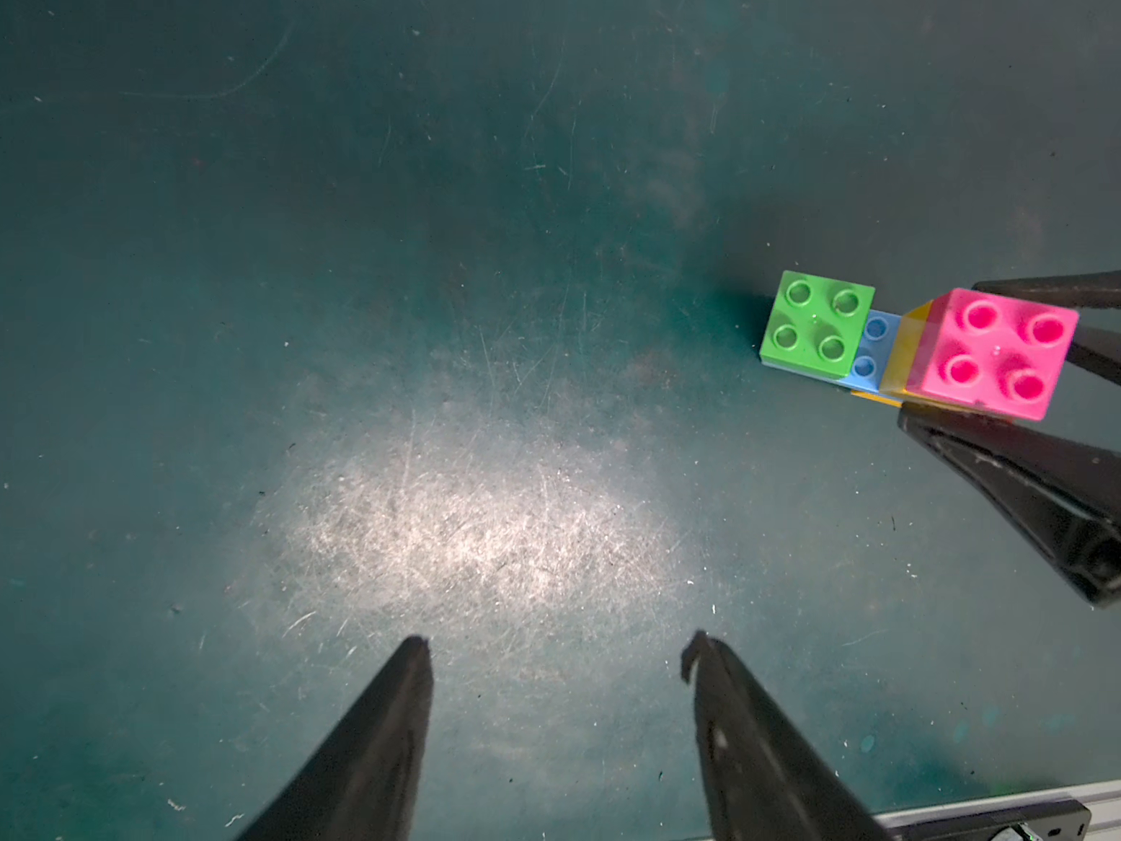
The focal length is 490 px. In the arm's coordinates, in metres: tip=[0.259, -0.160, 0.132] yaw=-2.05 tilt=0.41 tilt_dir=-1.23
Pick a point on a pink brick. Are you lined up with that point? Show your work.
Pink brick: pixel (993, 343)
Spot straight below the gripper: (483, 472)
Error right in the picture ≈ 0.141 m
Error up in the picture ≈ 0.055 m
Picture right, in the arm's axes = (cos(yaw), sin(yaw)) = (cos(-2.05), sin(-2.05)) = (-0.461, -0.887)
Picture up, in the arm's axes = (-sin(yaw), cos(yaw)) = (0.887, -0.461)
Move = error right × picture right + error up × picture up = 0.141 × (-0.461, -0.887) + 0.055 × (0.887, -0.461) = (-0.016, -0.150) m
Goal = tip + move = (0.259, -0.160) + (-0.016, -0.150) = (0.243, -0.310) m
Length of the move = √((-0.016)² + (-0.150)²) = 0.151 m
Lined up (within 0.02 m)? 0.151 ≥ 0.02, so no
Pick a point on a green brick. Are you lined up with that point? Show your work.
Green brick: pixel (820, 310)
Spot straight below the gripper: (483, 472)
Error right in the picture ≈ 0.118 m
Error up in the picture ≈ 0.064 m
Picture right, in the arm's axes = (cos(yaw), sin(yaw)) = (cos(-2.05), sin(-2.05)) = (-0.461, -0.887)
Picture up, in the arm's axes = (-sin(yaw), cos(yaw)) = (0.887, -0.461)
Move = error right × picture right + error up × picture up = 0.118 × (-0.461, -0.887) + 0.064 × (0.887, -0.461) = (0.002, -0.134) m
Goal = tip + move = (0.259, -0.160) + (0.002, -0.134) = (0.261, -0.294) m
Length of the move = √(0.002² + (-0.134)²) = 0.134 m
Lined up (within 0.02 m)? 0.134 ≥ 0.02, so no
